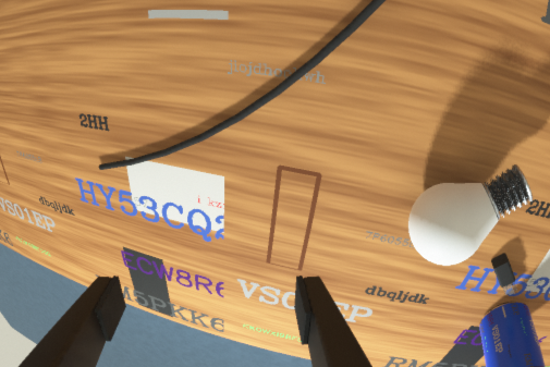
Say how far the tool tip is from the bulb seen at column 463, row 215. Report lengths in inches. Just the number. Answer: 5.6
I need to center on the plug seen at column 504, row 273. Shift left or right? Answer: right
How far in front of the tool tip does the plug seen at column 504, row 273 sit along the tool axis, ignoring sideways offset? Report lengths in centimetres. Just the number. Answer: 5.7
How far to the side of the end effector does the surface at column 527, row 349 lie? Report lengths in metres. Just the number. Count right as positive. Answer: 0.241
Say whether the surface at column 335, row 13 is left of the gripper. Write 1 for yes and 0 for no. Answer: 0
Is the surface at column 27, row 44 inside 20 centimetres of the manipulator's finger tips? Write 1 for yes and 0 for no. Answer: 0
